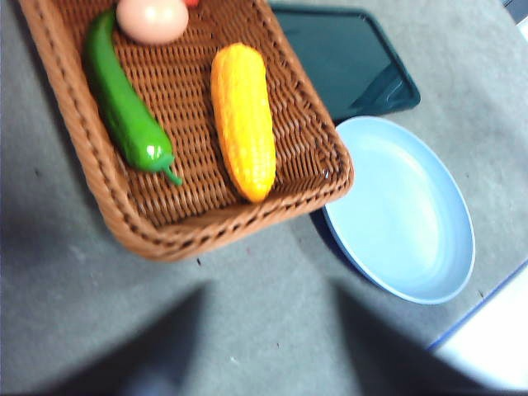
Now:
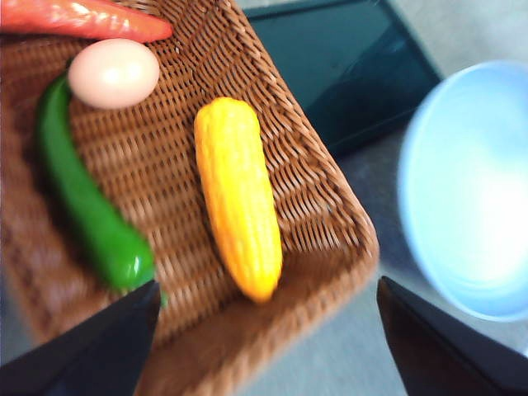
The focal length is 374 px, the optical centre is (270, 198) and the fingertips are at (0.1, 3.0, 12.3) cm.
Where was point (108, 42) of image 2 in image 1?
out of view
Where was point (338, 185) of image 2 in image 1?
[325, 122]
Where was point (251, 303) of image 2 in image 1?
[247, 202]
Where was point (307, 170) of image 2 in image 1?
[301, 112]
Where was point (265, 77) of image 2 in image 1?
[273, 36]
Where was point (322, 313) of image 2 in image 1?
[306, 206]
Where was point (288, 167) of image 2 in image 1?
[285, 111]
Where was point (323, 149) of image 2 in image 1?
[315, 95]
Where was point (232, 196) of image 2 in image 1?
[240, 114]
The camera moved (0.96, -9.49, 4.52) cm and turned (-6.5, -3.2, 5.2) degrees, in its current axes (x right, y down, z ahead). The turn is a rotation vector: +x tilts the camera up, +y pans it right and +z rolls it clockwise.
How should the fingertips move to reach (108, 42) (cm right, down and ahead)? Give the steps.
In image 1: out of view, so can't triangulate
Depth ≈ 25.4 cm
Right of the camera = (x - centre x) * depth / focal length = (108 - 270) * 25.4 / 374 = -11.0 cm
Down from the camera = (y - centre y) * depth / focal length = (42 - 198) * 25.4 / 374 = -10.6 cm
Offset = (right, down, depth) - fingertips = (-11.0, -10.6, 25.4) - (0.1, 3.0, 12.3) = (-11.1, -13.6, 13.1) cm
Between the fingers? no
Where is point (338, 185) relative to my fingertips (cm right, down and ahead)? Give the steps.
In image 1: (325, 122)
Lens distortion: small
Without the rotation = (325, 122) rotated by (6.5, 3.2, -5.2) degrees = (339, 70)
Disparity in y = 70 - 185 = -115 px
Pixels from centre = 70 - 198 = -128 px
Depth = (focal length * move down - pixels from centre * move ahead) / disparity = (374 * (-9.49) - (-128) * 4.52) / (-115) = (-3549.26 - (-578.56)) / (-115) = -2970.7 / (-115) = 25.8 cm
Right of the camera = (x - centre x) * depth / focal length = (338 - 270) * 25.8 / 374 = 4.7 cm
Down from the camera = (y - centre y) * depth / focal length = (185 - 198) * 25.8 / 374 = -0.9 cm
Offset = (right, down, depth) - fingertips = (4.7, -0.9, 25.8) - (0.1, 3.0, 12.3) = (4.6, -3.9, 13.5) cm
Between the fingers? no
